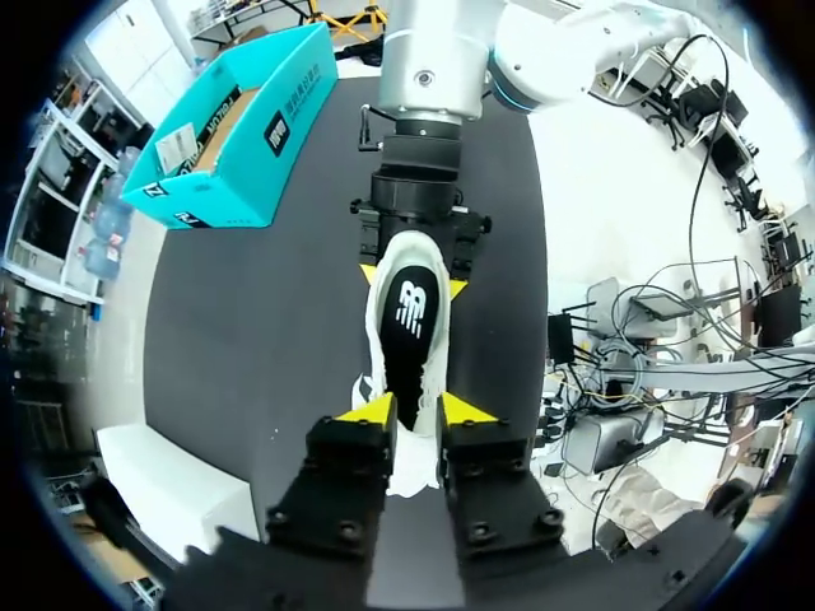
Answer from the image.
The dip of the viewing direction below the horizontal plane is 81°.
